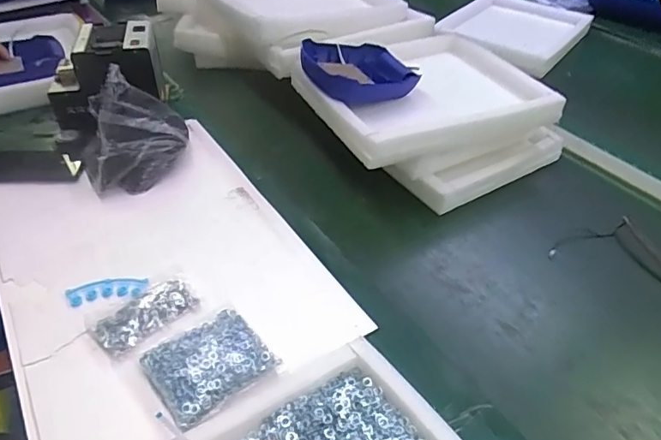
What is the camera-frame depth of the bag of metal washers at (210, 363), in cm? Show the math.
Opposite edges: (158, 398), (256, 334)
Actual size across the line of sight ≈ 12.7 cm
Apparent size = sqrt((256 - 158)^2 + (398 - 334)^2) = 117 px
Focal length ≈ 490 px
Depth = focal length * actual size / apparent size = 490 * 12.7 / 117 = 53.2 cm
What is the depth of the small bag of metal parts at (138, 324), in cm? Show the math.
Opposite edges: (98, 345), (189, 286)
Actual size across the line of sight ≈ 13.0 cm
Apparent size = sqrt((189 - 98)^2 + (345 - 286)^2) = 108 px
Depth = focal length * actual size / apparent size = 490 * 13.0 / 108 = 59.0 cm
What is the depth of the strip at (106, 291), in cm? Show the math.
Opposite edges: (65, 298), (149, 283)
Actual size across the line of sight ≈ 10.7 cm
Apparent size = sqrt((149 - 65)^2 + (298 - 283)^2) = 85 px
Depth = focal length * actual size / apparent size = 490 * 10.7 / 85 = 61.7 cm
